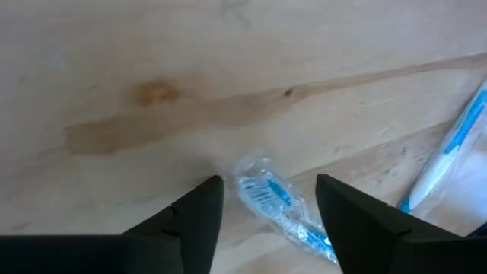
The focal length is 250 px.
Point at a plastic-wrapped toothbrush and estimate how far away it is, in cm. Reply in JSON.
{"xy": [268, 195], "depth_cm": 11.8}
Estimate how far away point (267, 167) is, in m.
0.112
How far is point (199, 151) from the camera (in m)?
0.093
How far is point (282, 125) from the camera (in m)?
0.107
